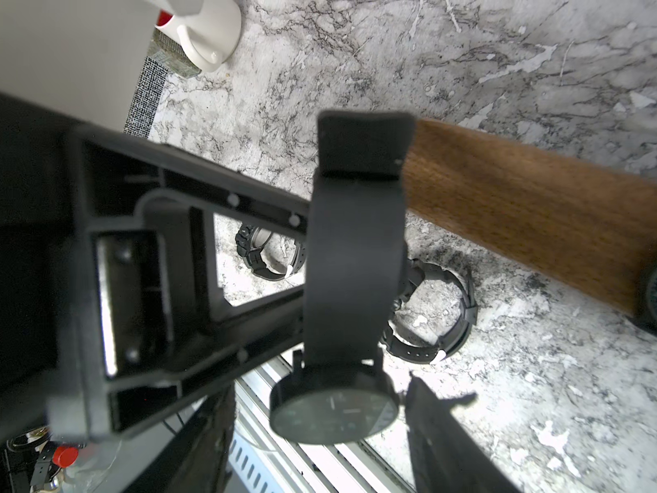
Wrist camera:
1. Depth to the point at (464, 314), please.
about 19.6 cm
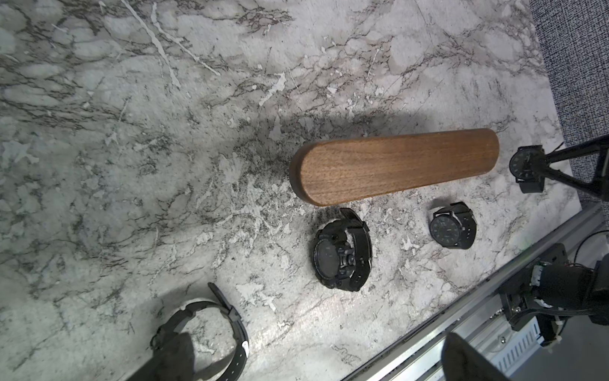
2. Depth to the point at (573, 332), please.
about 43.8 cm
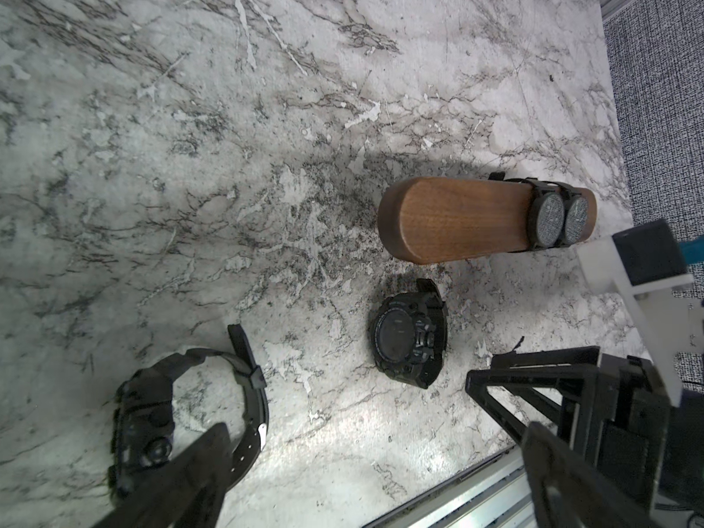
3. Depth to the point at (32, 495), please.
about 14.2 cm
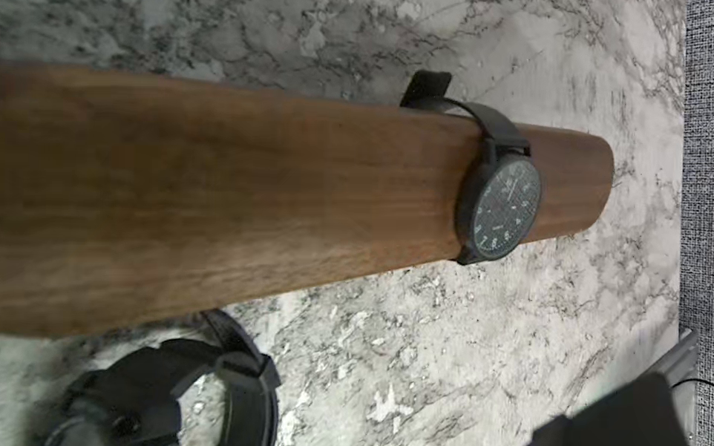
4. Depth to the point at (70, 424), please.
about 16.9 cm
